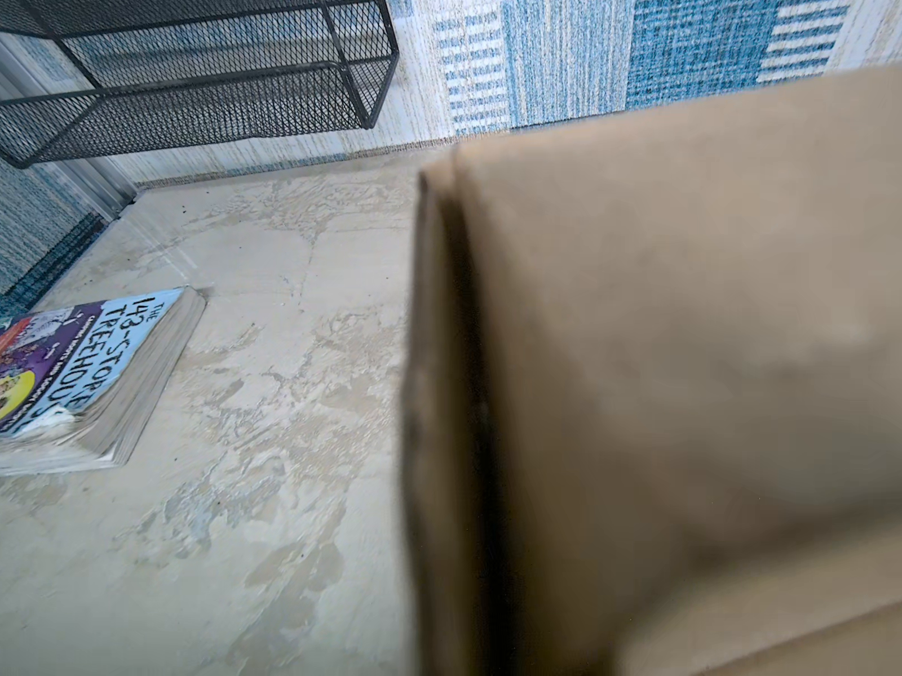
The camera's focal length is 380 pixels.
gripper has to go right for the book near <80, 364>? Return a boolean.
False

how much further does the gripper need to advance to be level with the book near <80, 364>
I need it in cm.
About 15.8 centimeters.

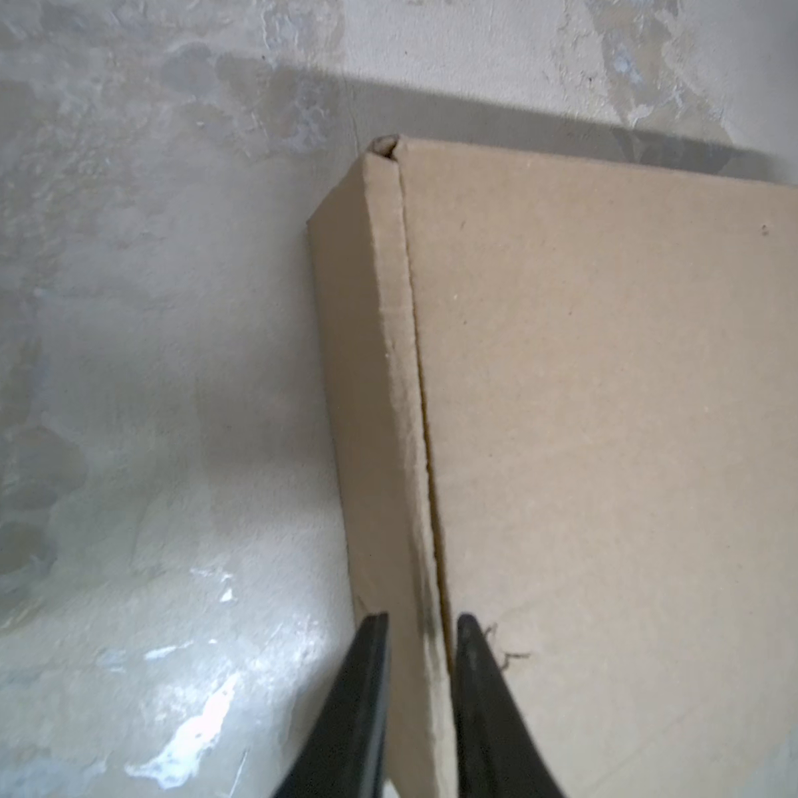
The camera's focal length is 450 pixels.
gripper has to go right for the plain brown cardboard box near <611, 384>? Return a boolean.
True

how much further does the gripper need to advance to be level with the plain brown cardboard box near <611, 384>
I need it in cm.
About 5.5 centimeters.

